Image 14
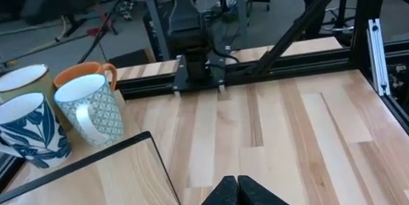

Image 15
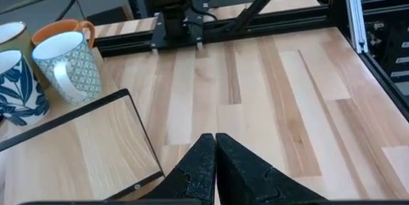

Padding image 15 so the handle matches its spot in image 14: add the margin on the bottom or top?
top

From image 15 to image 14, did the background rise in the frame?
no

